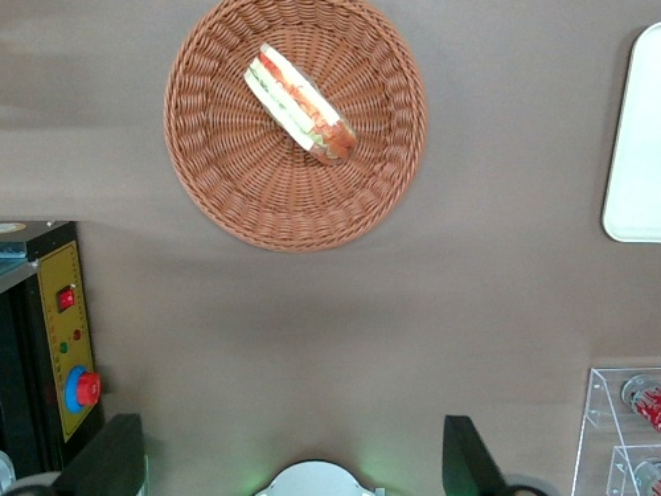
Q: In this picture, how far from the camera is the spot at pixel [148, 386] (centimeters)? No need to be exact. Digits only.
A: 72
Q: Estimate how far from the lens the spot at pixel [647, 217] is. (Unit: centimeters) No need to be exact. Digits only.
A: 66
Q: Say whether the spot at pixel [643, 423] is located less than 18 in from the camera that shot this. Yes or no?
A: no
